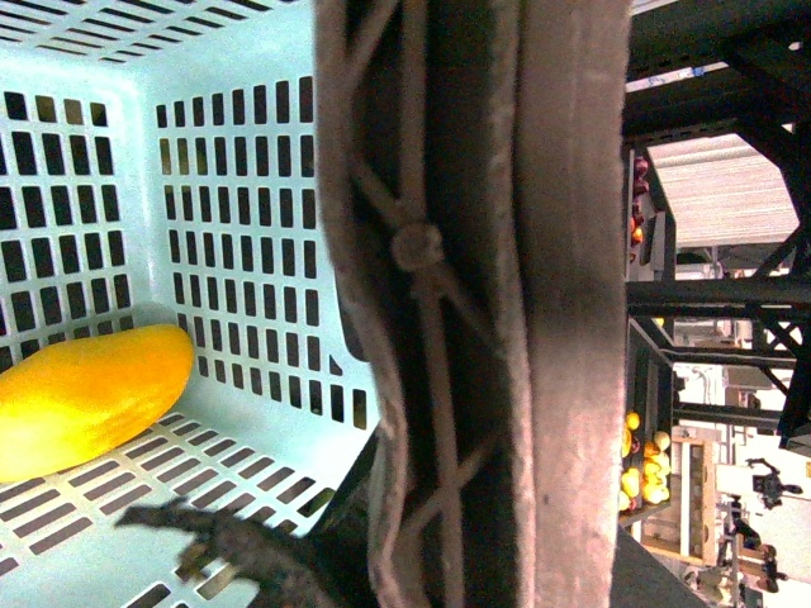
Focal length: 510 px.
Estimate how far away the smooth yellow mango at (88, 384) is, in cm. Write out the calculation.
True size: about 6.2 cm
Opposite edges: (77, 340), (106, 453)
Size in the image = sqrt((106 - 77)^2 + (453 - 340)^2) = 117 px
Depth = focal length * true size / size in the image = 510 * 6.2 / 117 = 27.0 cm
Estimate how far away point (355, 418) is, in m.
0.281
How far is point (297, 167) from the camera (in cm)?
26.2
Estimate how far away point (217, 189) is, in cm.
28.7
